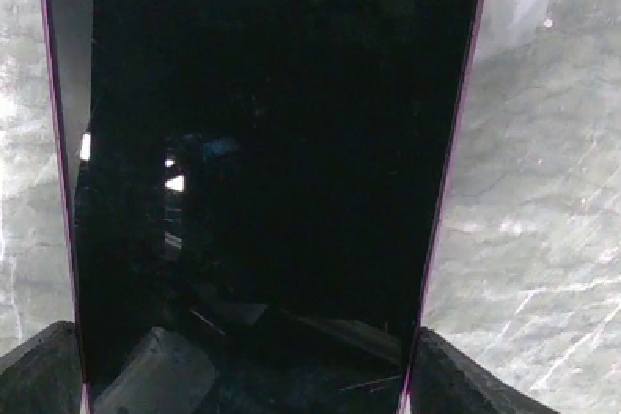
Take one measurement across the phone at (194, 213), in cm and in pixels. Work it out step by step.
Physical size ≈ 7.0 cm
Edge pixels: (65, 204), (434, 230)
Size in pixels = √((434 - 65)² + (230 - 204)²) = 370 px
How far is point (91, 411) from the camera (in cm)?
15.2
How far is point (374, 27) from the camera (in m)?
0.11
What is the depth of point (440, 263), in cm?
18.8
